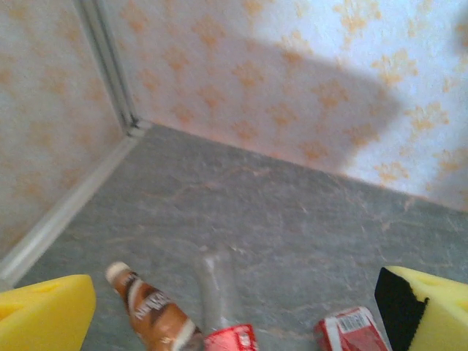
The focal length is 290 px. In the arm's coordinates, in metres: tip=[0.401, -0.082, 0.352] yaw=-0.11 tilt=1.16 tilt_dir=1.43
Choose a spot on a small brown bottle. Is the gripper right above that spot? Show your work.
Small brown bottle: at (150, 311)
Where the gripper would land: below the picture
Gap right in the picture ~ -0.089 m
Gap up in the picture ~ 0.066 m
Picture right, in the arm's axes = (cos(yaw), sin(yaw)) = (cos(-0.11), sin(-0.11)) = (0.994, -0.110)
Picture up, in the arm's axes = (-sin(yaw), cos(yaw)) = (0.110, 0.994)
Move = gap right * picture right + gap up * picture up = -0.089 * (0.994, -0.110) + 0.066 * (0.110, 0.994) = (-0.081, 0.075) m
Goal = tip + move = (0.401, -0.082) + (-0.081, 0.075) = (0.320, -0.007) m
Distance to move = sqrt((-0.081)**2 + 0.075**2) = 0.110 m
Lined up (within 0.02 m)? 0.110 >= 0.02, so no
